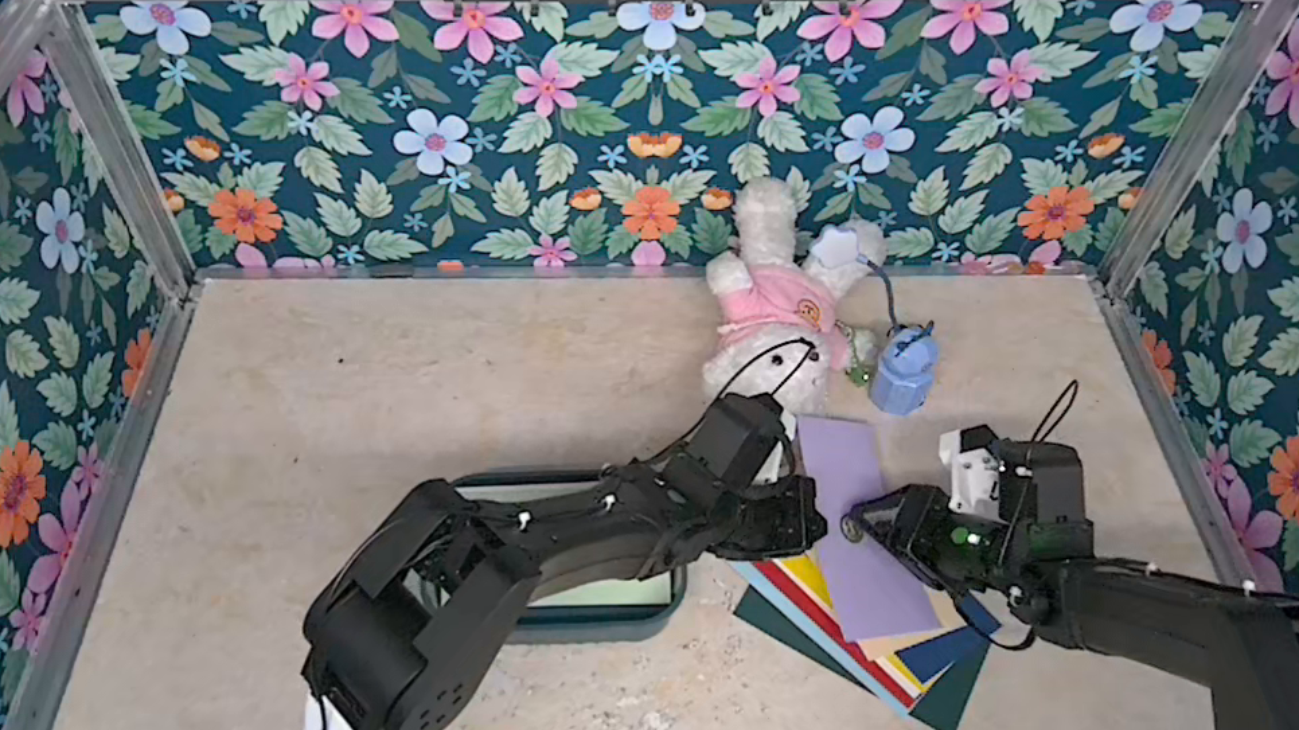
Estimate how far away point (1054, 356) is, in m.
1.155
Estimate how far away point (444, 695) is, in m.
0.546
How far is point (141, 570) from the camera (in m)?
0.985
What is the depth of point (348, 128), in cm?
110.0
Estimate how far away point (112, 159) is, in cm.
110.2
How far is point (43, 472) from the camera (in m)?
1.003
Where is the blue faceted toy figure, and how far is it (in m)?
(909, 355), 1.030 m
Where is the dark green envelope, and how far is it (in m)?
(943, 711), 0.887 m
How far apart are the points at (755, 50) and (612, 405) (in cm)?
40.8
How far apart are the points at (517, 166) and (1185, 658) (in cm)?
82.2
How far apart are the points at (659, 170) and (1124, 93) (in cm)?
51.3
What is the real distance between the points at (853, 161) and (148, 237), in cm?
84.4
